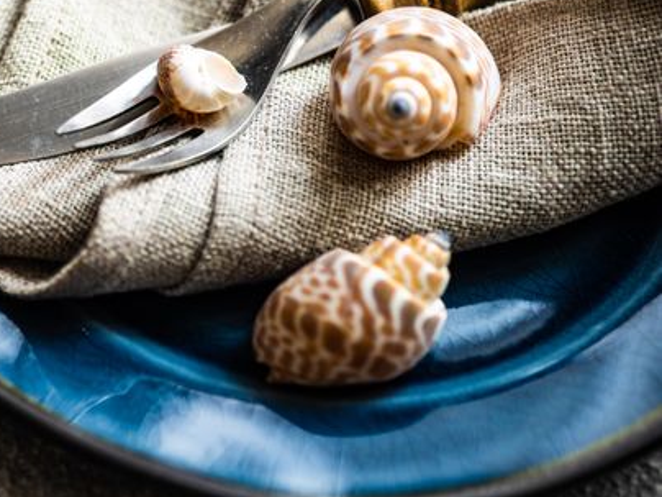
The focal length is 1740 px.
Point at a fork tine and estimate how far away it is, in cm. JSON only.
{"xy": [179, 155], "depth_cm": 41.6}
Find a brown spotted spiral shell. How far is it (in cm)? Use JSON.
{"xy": [356, 314], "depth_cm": 38.1}
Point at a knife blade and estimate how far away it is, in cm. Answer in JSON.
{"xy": [58, 104], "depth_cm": 43.1}
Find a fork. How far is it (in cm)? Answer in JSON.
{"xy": [243, 53], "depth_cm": 43.6}
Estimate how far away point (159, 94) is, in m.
0.427
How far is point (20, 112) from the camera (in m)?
0.430
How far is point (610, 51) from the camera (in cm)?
41.5
